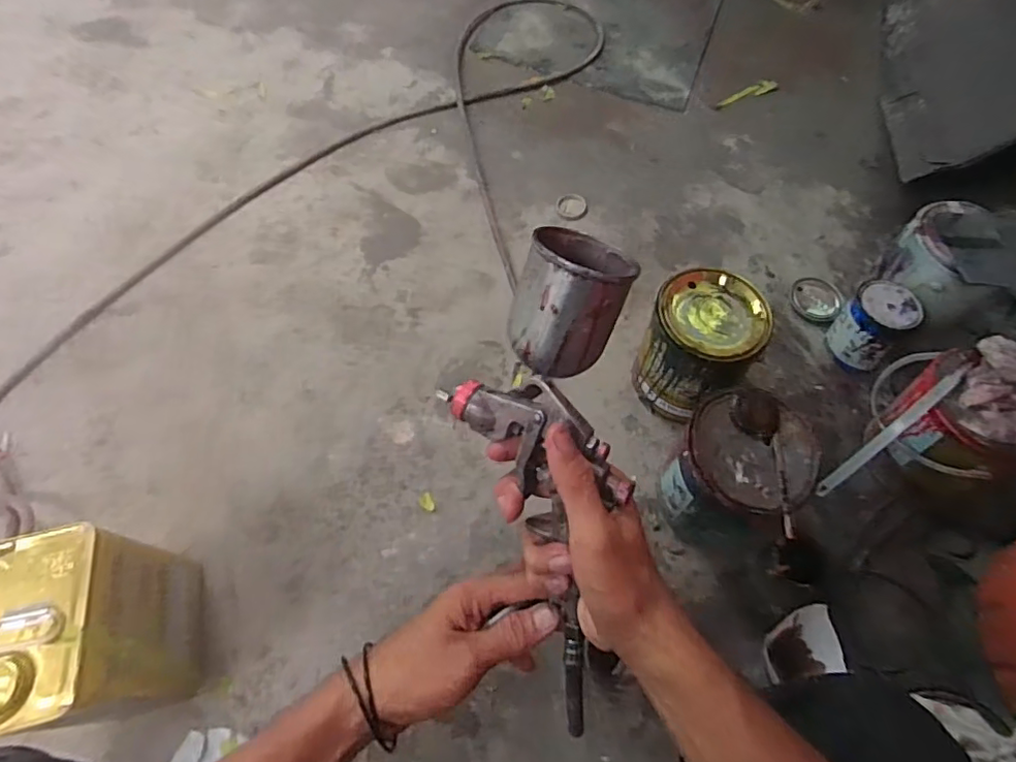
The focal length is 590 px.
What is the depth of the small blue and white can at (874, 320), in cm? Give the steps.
Endpoints: (834, 361), (908, 289)
Actual size ≈ 17.2 cm
Size in pixels = √((908 - 834)² + (361 - 289)²) = 103 px
Depth = focal length × actual size / size in pixels = 590 × 17.2 / 103 = 98.5 cm
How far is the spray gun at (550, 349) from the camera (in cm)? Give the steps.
Endpoints: (620, 252), (572, 736)
Actual size ≈ 33.6 cm
Size in pixels = √((620 - 572)² + (736 - 252)²) = 486 px
Depth = focal length × actual size / size in pixels = 590 × 33.6 / 486 = 40.8 cm
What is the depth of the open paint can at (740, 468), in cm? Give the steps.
Endpoints: (740, 386), (740, 549)
Actual size ≈ 21.7 cm
Size in pixels = 549 - 386 = 163 px
Depth = focal length × actual size / size in pixels = 590 × 21.7 / 163 = 78.5 cm
